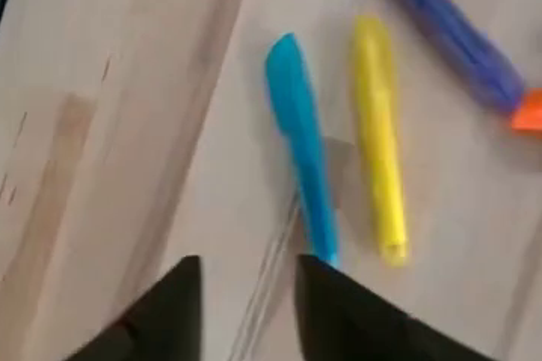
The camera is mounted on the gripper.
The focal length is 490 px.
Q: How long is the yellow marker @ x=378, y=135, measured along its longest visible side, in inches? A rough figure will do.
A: My estimate is 4 in.
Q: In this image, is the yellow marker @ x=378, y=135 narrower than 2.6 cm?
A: Yes.
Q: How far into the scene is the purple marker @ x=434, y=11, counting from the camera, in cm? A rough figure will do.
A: 17 cm from the camera.
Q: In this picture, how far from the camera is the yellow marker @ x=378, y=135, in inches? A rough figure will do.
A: 7 in, roughly.
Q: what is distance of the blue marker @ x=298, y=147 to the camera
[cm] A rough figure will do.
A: Its depth is about 18 cm.
